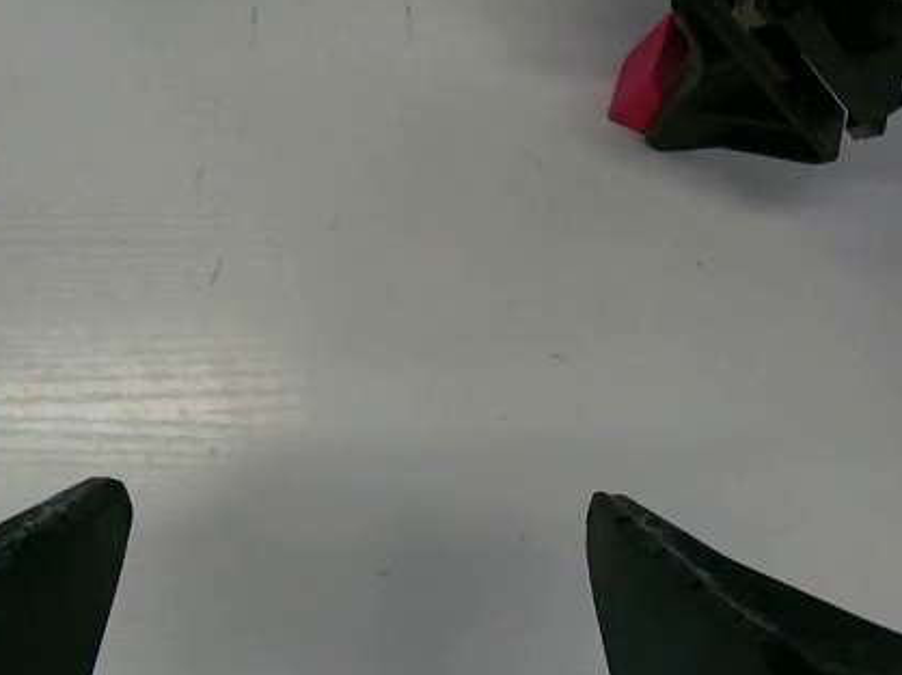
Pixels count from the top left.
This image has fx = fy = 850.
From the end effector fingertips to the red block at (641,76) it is 0.26 m.
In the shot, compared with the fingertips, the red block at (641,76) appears higher.
